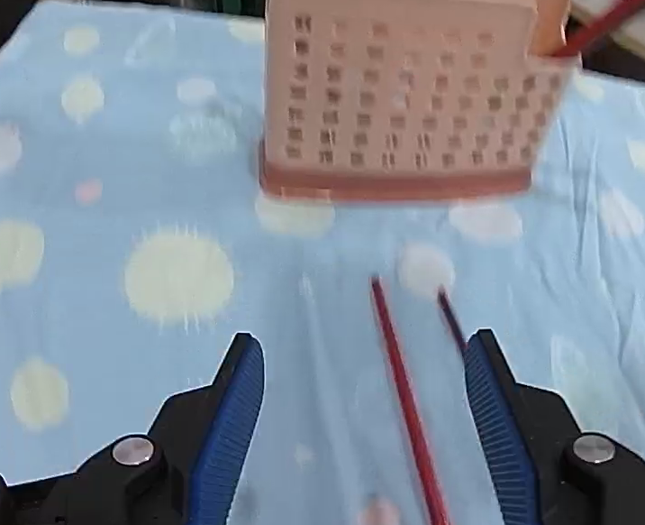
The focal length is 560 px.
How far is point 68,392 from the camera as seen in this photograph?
0.247m

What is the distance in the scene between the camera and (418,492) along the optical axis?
9.27 inches

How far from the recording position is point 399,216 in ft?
1.125

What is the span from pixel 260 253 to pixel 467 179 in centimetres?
14.2

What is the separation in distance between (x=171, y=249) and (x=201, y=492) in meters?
0.245

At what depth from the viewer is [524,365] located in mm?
282

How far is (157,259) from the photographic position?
0.304 m

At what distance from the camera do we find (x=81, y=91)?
384mm

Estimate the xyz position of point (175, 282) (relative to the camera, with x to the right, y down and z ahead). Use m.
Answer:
(-0.080, 0.012, 0.295)

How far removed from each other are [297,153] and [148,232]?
3.96 inches

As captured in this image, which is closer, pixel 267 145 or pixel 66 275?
pixel 66 275

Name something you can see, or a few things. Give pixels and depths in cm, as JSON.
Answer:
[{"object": "bright red chopstick", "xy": [430, 497], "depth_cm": 23.2}, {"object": "pink perforated plastic utensil holder", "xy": [407, 91], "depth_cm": 29.0}]

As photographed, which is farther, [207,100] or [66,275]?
[207,100]

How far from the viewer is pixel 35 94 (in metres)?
0.377

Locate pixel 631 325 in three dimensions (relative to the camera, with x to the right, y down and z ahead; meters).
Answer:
(0.187, 0.043, 0.301)

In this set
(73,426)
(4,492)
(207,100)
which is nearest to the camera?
(4,492)

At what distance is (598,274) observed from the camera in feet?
1.067

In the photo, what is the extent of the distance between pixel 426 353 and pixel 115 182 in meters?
0.216
